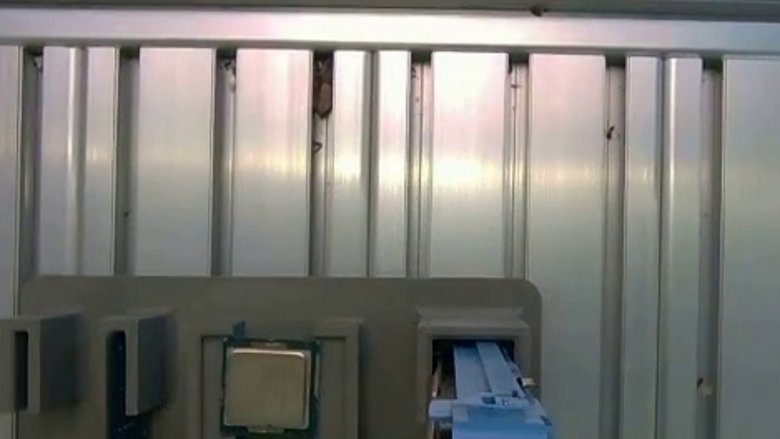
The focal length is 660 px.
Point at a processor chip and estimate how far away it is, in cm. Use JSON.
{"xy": [268, 373], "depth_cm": 24.7}
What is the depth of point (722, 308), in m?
0.269
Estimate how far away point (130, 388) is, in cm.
23.7
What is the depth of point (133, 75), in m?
0.273
